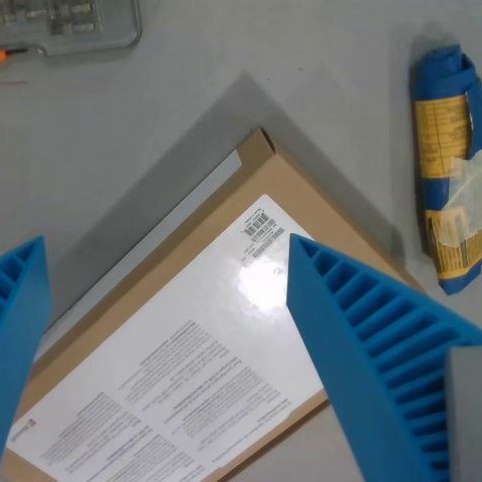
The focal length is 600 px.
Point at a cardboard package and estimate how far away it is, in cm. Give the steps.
Location: (186, 371)
Endpoints: (115, 287), (275, 437)
Size in the image = √((275 − 115)² + (437 − 287)²) = 219 px
True size ≈ 15.3 cm
Distance from the camera = focal length × true size / size in the image = 600 × 15.3 / 219 = 41.9 cm
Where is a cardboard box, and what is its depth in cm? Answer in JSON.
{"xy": [268, 173], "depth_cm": 33.8}
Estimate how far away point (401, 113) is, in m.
0.39
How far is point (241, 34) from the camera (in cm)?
36.4
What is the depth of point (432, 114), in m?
0.37
